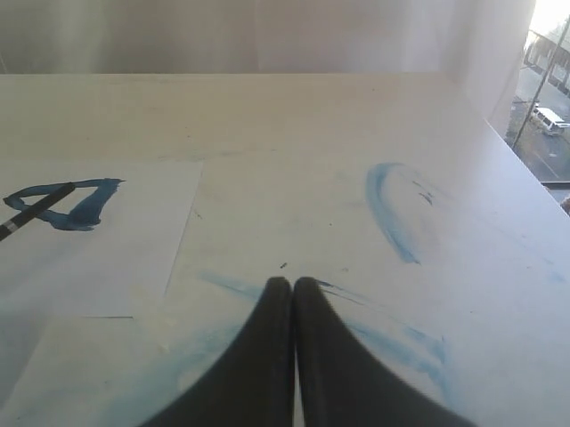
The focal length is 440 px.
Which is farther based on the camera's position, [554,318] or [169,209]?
[169,209]

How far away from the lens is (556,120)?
89.49 inches

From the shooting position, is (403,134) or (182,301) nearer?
(182,301)

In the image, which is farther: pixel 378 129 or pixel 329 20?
pixel 329 20

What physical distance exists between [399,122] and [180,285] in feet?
1.177

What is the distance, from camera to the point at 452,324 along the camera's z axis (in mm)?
303

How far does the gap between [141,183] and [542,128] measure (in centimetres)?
238.4

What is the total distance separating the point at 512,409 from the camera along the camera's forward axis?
0.832 feet

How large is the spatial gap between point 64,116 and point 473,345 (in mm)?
547

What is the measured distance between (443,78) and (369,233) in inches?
16.00

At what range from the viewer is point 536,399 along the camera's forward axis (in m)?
0.258

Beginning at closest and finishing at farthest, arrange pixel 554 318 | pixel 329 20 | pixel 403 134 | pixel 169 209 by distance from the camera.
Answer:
pixel 554 318, pixel 169 209, pixel 403 134, pixel 329 20

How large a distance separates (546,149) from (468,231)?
2100mm

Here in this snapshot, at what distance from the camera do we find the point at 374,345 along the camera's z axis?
28.9cm

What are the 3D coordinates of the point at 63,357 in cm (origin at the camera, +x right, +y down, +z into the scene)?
(-14.2, 10.5, 28.6)

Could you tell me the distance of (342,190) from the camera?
0.436 meters

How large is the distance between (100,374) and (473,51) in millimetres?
750

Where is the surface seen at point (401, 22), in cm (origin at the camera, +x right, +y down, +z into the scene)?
(19.7, -29.0, 74.2)

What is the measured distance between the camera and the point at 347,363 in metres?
0.076

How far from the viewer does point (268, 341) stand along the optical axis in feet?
0.278

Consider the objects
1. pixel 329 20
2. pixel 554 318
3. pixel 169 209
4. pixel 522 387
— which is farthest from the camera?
pixel 329 20

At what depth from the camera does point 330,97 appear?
63.1 centimetres

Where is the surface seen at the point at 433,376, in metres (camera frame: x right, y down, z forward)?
(0.091, 0.111, 0.271)
